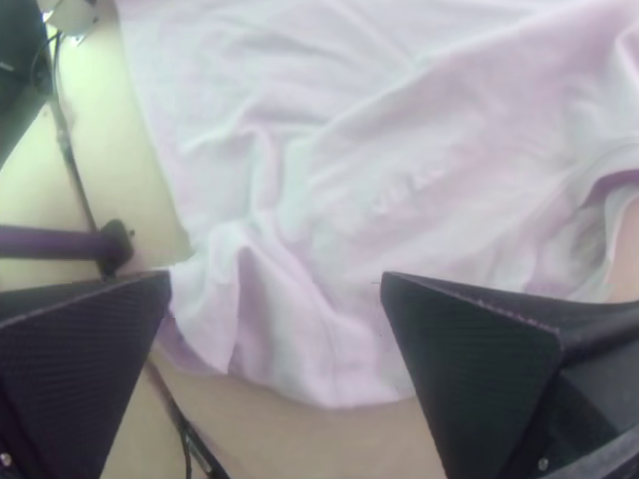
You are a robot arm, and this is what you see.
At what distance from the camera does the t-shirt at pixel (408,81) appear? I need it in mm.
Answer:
around 241 mm
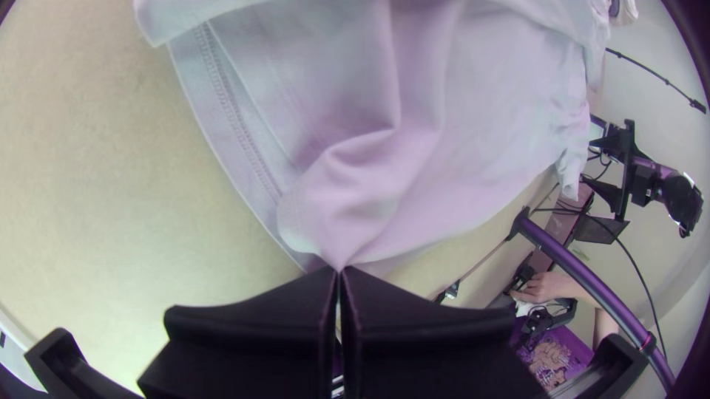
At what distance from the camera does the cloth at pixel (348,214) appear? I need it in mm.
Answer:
around 135 mm
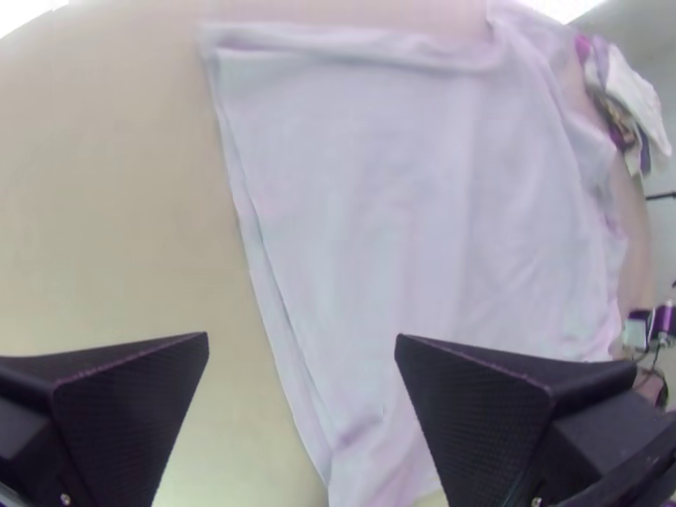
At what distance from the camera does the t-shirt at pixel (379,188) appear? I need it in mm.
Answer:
around 266 mm
